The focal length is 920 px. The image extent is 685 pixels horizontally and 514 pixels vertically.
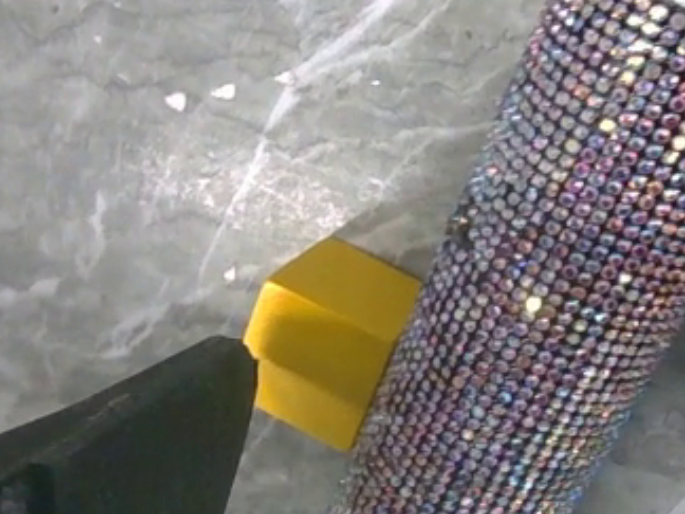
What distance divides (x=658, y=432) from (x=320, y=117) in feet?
0.285

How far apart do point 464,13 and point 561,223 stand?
0.179 ft

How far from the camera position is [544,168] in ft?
0.387

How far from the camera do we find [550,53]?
0.116 meters

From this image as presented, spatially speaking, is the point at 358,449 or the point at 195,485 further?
the point at 358,449

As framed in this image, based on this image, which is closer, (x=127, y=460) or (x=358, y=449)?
(x=127, y=460)

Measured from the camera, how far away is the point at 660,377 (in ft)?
0.534

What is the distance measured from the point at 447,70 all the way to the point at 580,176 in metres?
0.053

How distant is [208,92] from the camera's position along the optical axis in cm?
18.3

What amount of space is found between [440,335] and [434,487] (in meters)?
0.024

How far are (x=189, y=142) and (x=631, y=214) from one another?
10.1 cm

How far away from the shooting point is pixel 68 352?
21.9 centimetres

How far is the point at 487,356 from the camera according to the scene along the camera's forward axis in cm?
13.0

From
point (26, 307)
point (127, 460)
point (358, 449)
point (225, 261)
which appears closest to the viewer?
point (127, 460)

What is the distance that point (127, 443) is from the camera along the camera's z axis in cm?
11.3

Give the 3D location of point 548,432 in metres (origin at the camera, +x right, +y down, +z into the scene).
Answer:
(0.030, 0.026, 0.131)

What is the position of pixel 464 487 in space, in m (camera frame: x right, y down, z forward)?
(0.019, 0.035, 0.139)

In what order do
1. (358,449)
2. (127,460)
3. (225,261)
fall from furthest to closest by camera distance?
(225,261)
(358,449)
(127,460)

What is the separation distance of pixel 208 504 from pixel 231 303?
65 mm

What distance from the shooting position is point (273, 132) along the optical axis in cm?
18.0

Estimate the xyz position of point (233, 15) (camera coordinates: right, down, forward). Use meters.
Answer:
(-0.019, -0.044, 0.175)

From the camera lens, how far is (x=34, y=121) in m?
0.202

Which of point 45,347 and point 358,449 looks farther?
point 45,347
